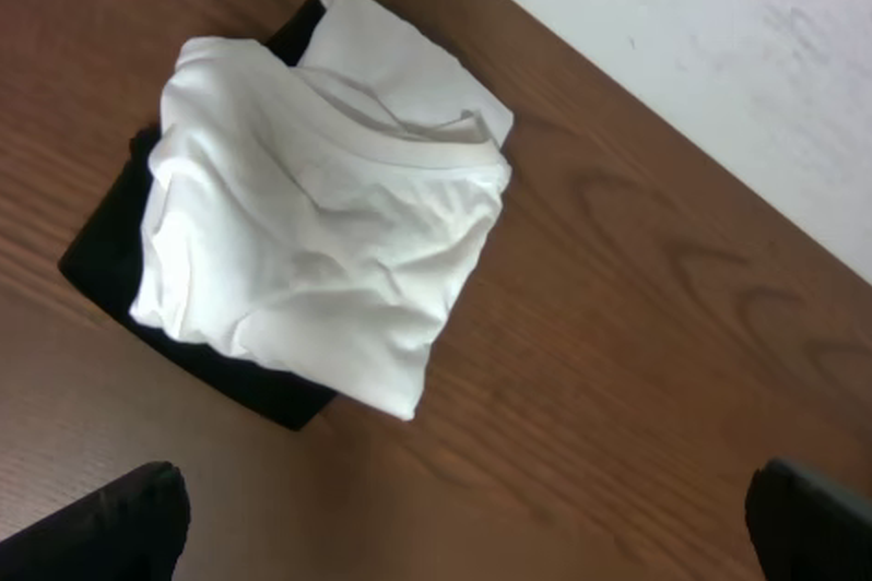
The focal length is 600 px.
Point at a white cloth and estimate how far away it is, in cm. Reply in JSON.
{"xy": [321, 214], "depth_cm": 32.3}
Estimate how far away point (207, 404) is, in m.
0.36
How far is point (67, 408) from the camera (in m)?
0.33
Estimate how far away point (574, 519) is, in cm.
45.7
